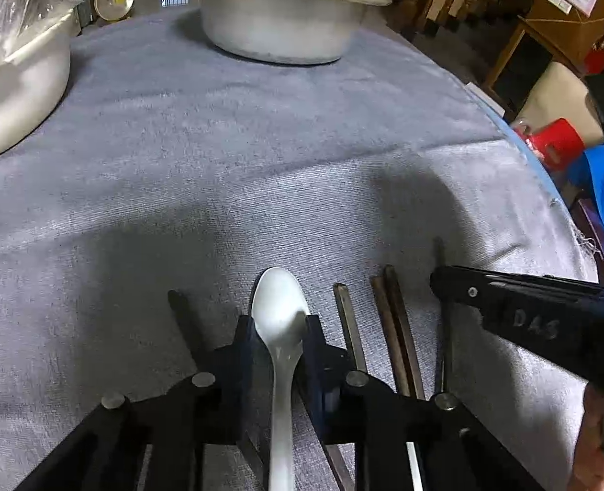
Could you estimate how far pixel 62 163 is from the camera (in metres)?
0.151

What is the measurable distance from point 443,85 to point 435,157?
0.641 feet

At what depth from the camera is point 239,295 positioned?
14.1 centimetres

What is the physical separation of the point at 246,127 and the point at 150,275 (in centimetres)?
12.6

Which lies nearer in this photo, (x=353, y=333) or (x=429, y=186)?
(x=353, y=333)

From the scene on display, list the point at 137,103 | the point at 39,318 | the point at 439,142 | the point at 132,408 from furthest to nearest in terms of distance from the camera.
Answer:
the point at 439,142
the point at 137,103
the point at 39,318
the point at 132,408

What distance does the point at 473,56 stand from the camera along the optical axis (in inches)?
73.18

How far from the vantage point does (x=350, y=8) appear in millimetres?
203

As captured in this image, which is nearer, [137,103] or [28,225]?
[28,225]

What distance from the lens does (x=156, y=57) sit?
9.15 inches

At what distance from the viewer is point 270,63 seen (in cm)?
25.4

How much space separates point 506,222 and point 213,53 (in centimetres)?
33.1

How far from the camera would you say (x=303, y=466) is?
0.108 meters

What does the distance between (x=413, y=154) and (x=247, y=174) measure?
0.470 ft

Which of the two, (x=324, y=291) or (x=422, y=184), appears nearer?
(x=324, y=291)

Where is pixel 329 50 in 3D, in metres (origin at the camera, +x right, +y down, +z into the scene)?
(0.033, -0.200, 0.254)

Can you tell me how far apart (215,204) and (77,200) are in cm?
9.2

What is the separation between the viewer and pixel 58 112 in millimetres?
173

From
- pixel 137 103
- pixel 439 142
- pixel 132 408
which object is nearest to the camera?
pixel 132 408

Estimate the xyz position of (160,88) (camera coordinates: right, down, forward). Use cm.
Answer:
(-11.9, -13.7, 20.6)

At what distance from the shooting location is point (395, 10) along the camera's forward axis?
7.264 ft

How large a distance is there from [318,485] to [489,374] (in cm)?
12.8

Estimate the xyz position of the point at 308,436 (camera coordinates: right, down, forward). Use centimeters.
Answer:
(0.5, 8.8, 11.5)
